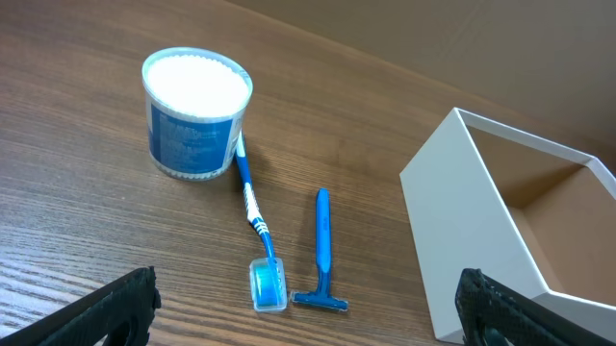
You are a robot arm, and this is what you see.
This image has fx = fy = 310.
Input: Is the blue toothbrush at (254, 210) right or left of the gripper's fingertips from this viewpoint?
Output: left
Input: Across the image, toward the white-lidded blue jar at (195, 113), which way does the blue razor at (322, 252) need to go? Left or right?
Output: left
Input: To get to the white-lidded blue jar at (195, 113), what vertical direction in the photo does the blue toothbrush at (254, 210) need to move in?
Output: up
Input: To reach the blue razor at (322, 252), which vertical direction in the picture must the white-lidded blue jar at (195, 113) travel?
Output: down
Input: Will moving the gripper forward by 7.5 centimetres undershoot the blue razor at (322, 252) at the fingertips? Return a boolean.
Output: true
